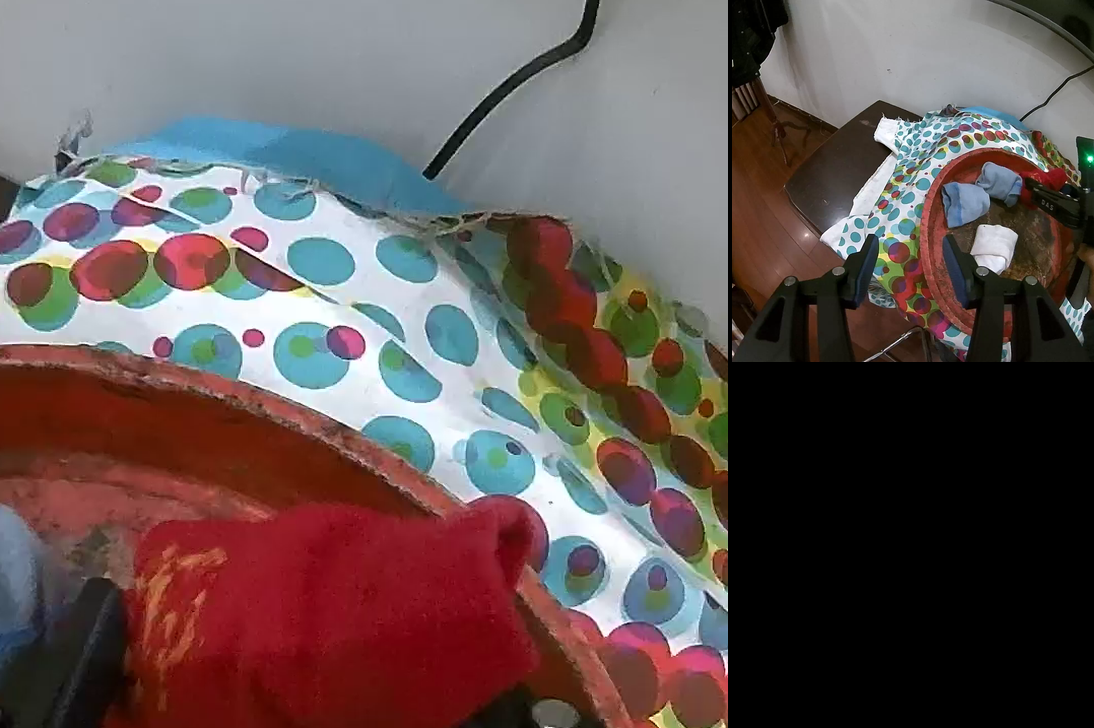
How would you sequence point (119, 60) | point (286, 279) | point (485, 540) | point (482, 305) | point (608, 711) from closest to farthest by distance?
point (485, 540) → point (608, 711) → point (286, 279) → point (482, 305) → point (119, 60)

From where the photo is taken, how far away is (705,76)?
204mm

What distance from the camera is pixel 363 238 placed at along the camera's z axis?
237 millimetres

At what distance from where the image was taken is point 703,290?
10.15 inches

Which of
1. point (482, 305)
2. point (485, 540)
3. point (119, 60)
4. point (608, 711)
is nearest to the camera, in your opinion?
point (485, 540)

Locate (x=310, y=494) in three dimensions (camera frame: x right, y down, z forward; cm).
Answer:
(-1.5, 3.7, 17.3)

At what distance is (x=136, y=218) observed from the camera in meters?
0.225

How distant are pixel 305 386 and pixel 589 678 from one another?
0.119 metres

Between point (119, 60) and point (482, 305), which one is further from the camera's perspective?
point (119, 60)

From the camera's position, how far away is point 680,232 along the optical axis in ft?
0.818

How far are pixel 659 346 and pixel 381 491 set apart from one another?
0.571 feet

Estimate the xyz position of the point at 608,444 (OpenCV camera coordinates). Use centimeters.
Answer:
(10.0, 3.0, 24.0)

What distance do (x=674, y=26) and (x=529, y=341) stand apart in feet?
0.487

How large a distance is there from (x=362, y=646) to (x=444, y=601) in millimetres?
12

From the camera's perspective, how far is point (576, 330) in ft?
0.878

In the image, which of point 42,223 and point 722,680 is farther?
point 42,223

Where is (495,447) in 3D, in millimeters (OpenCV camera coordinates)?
(43, 26, 200)

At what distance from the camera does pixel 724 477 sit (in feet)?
0.805

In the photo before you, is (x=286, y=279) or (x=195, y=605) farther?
(x=286, y=279)

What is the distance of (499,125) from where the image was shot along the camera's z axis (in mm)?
265

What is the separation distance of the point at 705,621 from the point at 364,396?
149 mm

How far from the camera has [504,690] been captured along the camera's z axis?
8.1 centimetres

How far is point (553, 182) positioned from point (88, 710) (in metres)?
0.268
